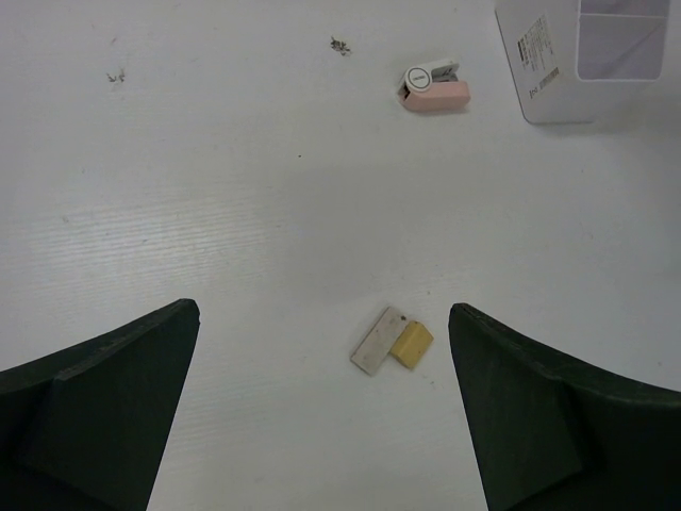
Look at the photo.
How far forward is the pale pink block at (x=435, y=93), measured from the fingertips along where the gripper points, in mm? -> 273mm.
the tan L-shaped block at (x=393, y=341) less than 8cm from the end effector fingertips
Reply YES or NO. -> NO.
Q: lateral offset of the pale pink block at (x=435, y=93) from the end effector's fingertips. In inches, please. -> Right 3.7in.
